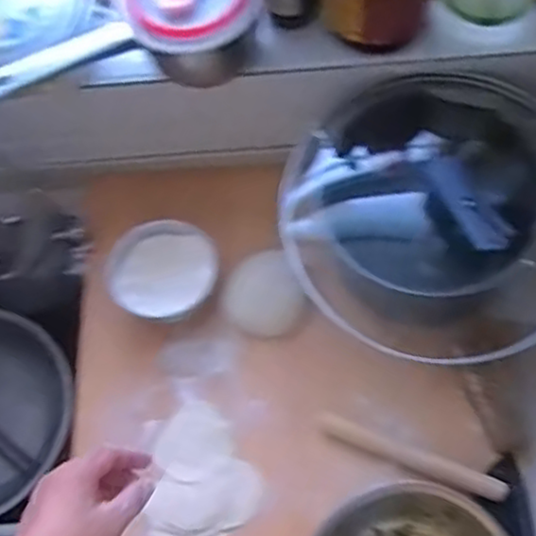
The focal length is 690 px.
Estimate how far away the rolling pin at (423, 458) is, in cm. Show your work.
Opposite edges: (318, 422), (507, 496)
True span ≈ 22.3 cm
Apparent span = √((507 - 318)² + (496 - 422)²) = 203 px
Distance = focal length · true span / apparent span = 690 · 22.3 / 203 = 75.8 cm
